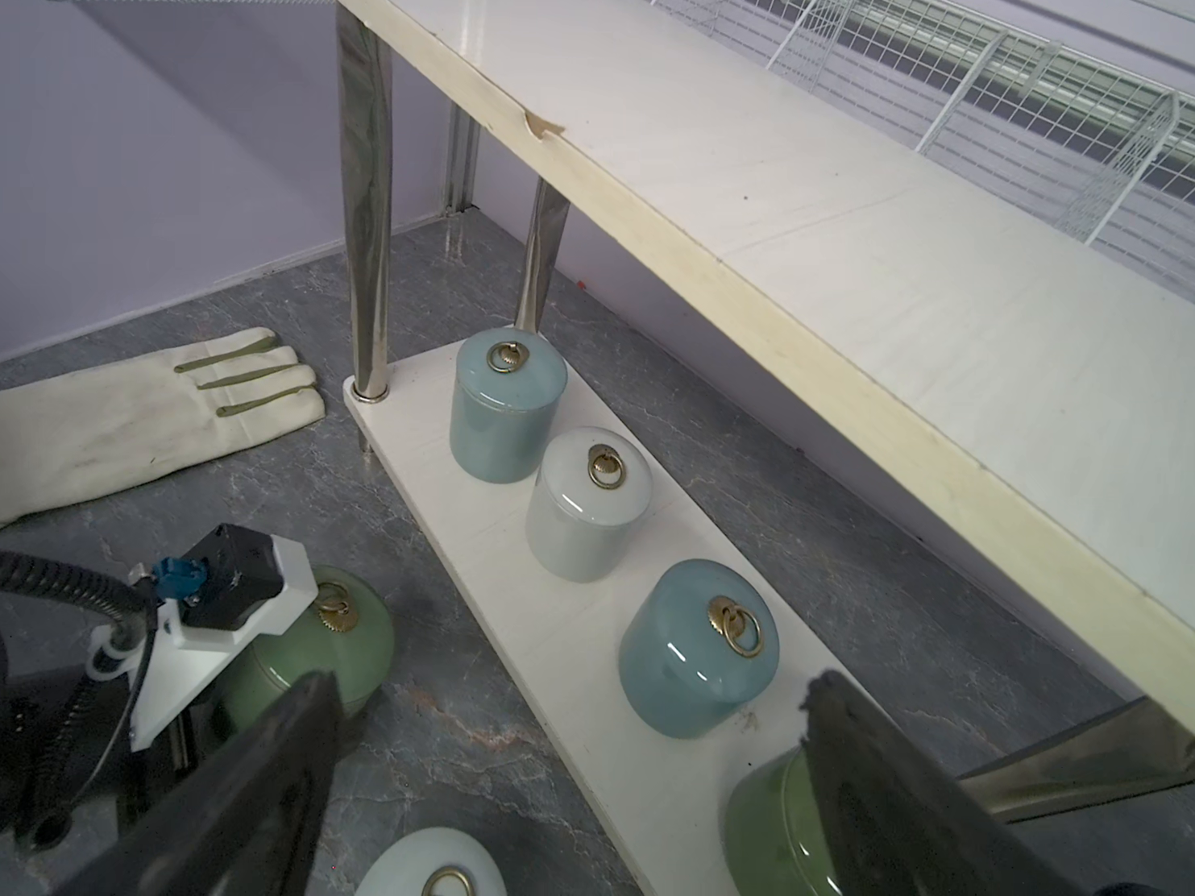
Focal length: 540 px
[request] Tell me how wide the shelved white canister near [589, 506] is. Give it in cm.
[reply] 6.6
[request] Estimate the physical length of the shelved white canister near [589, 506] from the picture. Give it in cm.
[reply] 10.1
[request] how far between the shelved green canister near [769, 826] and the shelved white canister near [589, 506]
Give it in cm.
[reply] 17.3
